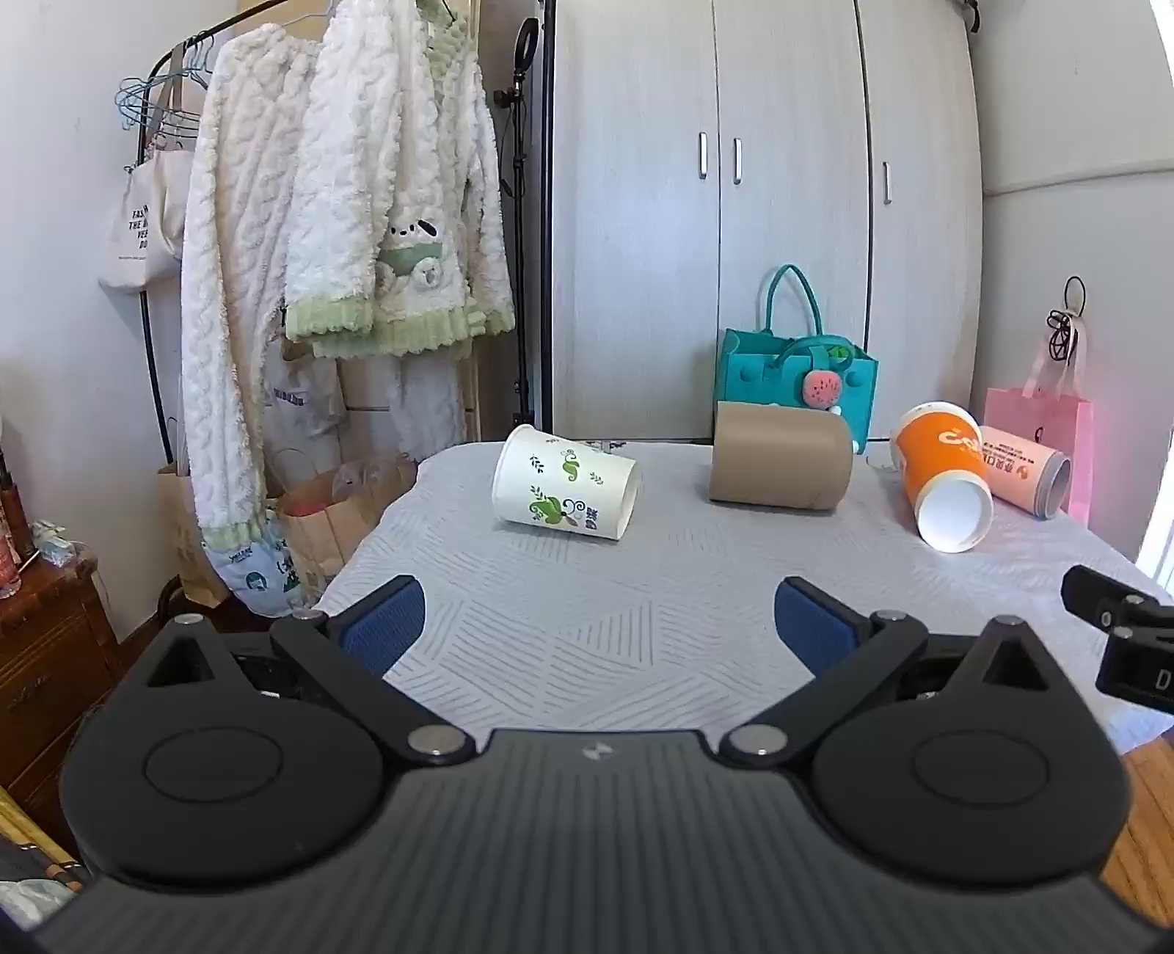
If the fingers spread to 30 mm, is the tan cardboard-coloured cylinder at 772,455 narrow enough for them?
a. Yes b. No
b. No

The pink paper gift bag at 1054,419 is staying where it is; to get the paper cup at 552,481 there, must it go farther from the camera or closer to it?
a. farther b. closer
a. farther

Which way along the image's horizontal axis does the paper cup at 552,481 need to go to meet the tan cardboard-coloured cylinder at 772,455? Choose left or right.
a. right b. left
a. right

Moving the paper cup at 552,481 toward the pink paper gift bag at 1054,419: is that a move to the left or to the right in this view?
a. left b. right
b. right

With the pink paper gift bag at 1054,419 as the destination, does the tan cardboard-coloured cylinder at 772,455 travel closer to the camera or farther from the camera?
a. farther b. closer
a. farther

